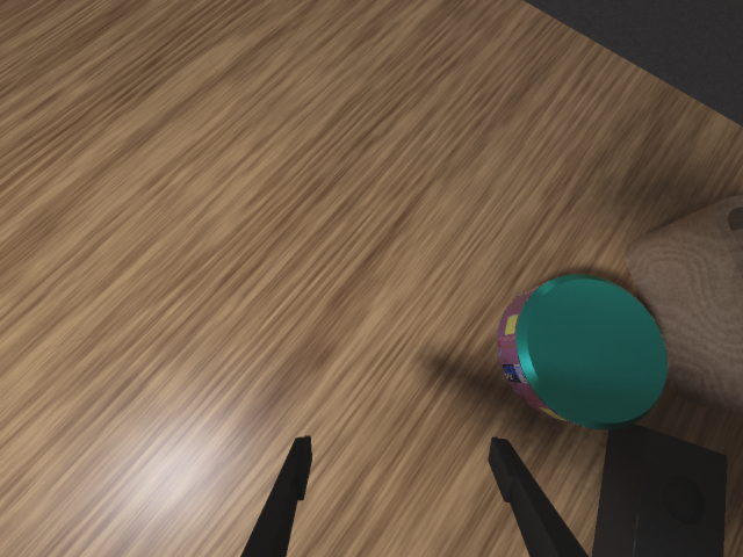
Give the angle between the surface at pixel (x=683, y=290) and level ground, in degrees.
90

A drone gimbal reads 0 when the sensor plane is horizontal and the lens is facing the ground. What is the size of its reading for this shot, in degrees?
15

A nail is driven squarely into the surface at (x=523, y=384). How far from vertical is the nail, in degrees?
89

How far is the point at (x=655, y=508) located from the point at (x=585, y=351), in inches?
3

